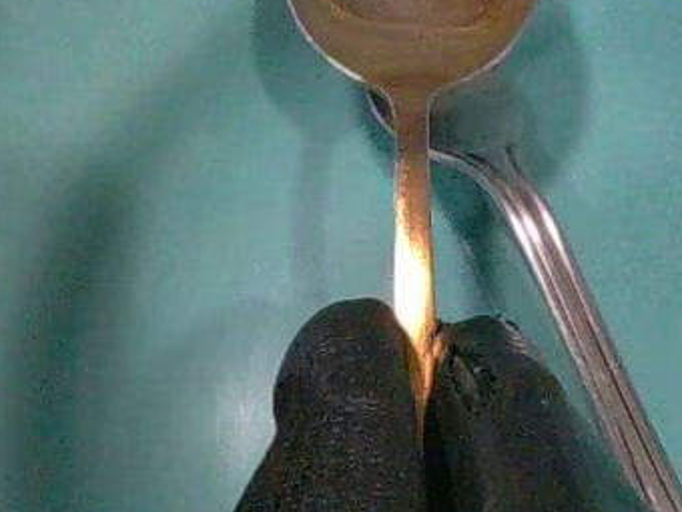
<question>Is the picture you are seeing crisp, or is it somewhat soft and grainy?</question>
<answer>The picture is somewhat soft and grainy.</answer>
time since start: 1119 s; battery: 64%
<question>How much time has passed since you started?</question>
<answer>1119 s have passed since you started.</answer>
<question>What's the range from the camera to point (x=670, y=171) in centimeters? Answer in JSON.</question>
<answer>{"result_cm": 12.7}</answer>
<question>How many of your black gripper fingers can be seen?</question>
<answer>Two of your gripper fingers can be seen.</answer>
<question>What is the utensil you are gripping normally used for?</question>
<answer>Scooping or stirring food</answer>
